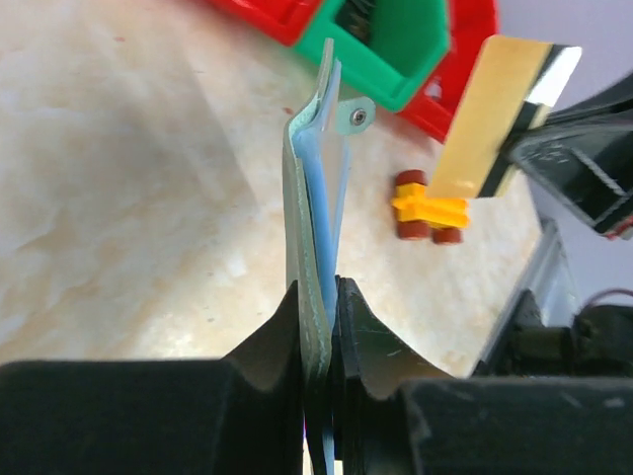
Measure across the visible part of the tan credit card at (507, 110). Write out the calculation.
Physical size ≈ 8.2 cm
Edge pixels: (473, 197), (535, 41)
Apparent size = √((535 − 473)² + (197 − 41)²) = 168 px
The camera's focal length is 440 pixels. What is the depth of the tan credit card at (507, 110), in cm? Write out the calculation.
Depth = focal length × physical size / apparent size = 440 × 8.2 / 168 = 21.5 cm
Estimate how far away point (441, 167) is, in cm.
22.7
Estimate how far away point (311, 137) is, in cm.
12.6
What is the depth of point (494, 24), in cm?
46.7
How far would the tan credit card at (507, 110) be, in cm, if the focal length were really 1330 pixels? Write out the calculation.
Depth = focal length × physical size / apparent size = 1330 × 8.2 / 168 = 64.9 cm
